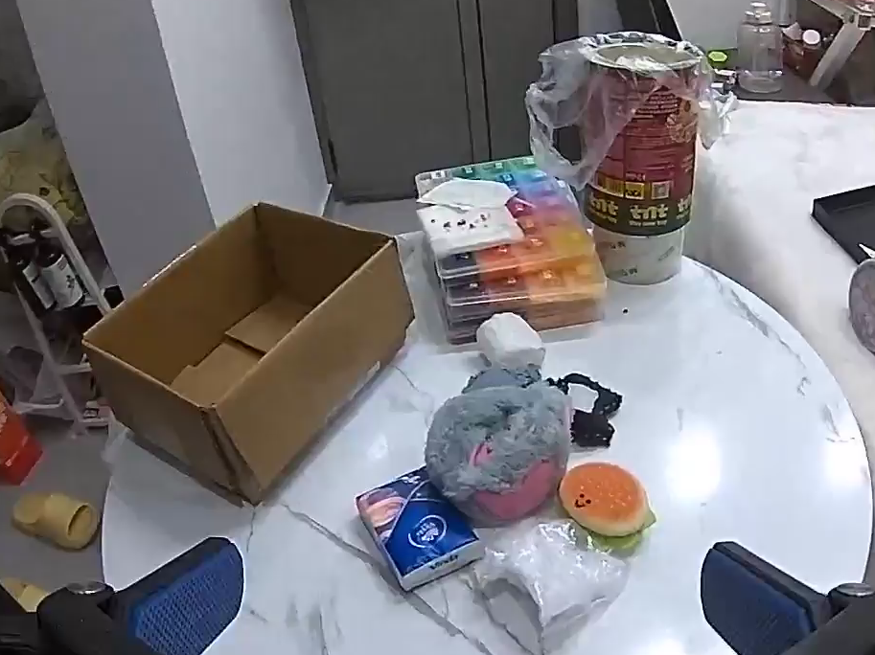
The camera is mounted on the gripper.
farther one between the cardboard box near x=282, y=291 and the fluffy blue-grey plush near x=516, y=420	The cardboard box.
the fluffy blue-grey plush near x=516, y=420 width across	0.088 m.
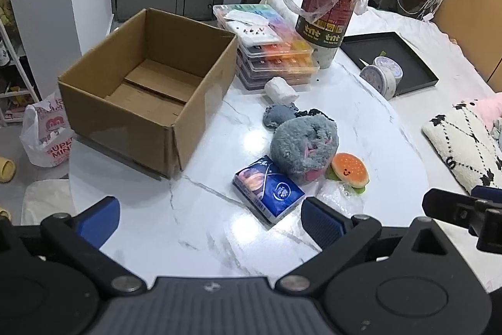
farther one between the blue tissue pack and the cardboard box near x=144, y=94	The cardboard box.
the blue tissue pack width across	0.073 m.
